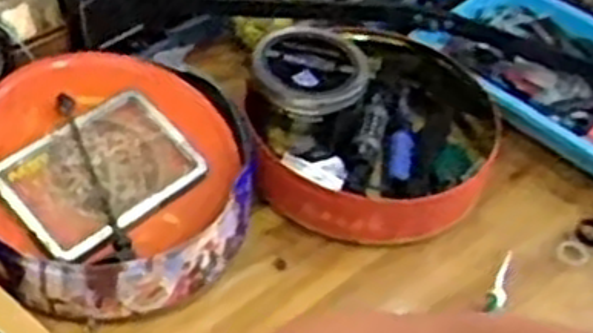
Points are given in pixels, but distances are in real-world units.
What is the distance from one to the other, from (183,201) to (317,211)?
14.4cm

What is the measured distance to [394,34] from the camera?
51.36 inches

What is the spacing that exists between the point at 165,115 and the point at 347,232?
0.743ft

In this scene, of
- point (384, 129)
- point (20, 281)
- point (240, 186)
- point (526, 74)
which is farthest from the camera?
point (526, 74)

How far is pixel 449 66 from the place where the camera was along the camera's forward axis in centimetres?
130.9

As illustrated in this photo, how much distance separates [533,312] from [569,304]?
37mm

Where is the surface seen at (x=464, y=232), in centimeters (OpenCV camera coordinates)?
(18.2, 7.2, 115.0)

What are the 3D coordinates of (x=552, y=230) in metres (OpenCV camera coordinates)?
(0.281, 0.071, 1.175)

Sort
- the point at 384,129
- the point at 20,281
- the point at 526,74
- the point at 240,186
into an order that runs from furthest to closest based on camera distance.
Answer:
1. the point at 526,74
2. the point at 384,129
3. the point at 240,186
4. the point at 20,281

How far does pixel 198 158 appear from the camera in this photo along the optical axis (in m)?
1.065

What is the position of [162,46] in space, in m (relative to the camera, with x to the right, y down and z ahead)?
(-0.157, -0.140, 1.209)

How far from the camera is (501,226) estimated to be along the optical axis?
116.4 centimetres

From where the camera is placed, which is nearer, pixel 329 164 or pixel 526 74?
pixel 329 164

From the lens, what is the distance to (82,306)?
964 mm

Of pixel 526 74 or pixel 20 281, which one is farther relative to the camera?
pixel 526 74

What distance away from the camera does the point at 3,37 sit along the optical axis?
1104 millimetres

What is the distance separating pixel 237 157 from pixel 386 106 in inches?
9.40

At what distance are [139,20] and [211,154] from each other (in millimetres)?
202

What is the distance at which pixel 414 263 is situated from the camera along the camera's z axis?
1.125m

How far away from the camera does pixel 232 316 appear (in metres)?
1.038

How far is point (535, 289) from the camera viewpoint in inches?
43.42

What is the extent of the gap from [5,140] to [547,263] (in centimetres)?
58.6

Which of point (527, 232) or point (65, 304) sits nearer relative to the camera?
point (65, 304)
